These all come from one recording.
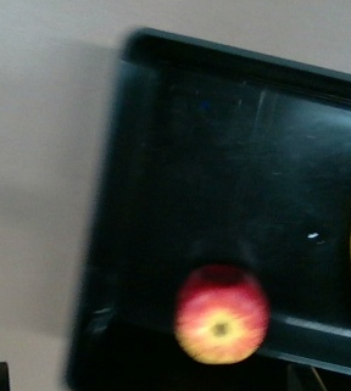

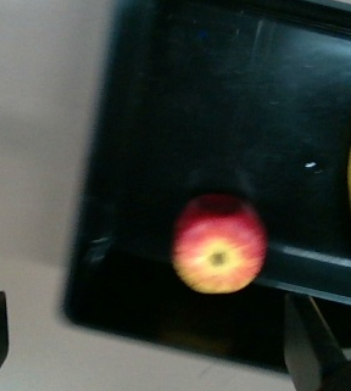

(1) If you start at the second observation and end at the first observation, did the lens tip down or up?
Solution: up
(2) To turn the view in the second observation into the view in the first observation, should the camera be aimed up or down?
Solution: up
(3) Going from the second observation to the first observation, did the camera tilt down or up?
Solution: up
